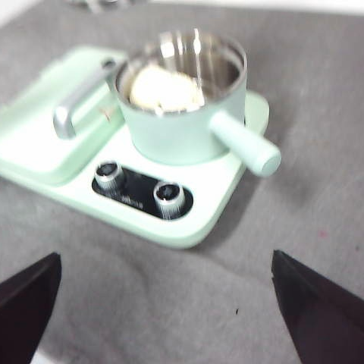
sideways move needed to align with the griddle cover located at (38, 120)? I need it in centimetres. 17.4 centimetres to the left.
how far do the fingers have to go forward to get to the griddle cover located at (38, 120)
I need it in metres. ~0.361 metres.
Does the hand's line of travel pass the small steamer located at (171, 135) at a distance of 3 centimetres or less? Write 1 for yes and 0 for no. 1
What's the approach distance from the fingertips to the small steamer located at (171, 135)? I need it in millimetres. ~264 millimetres.
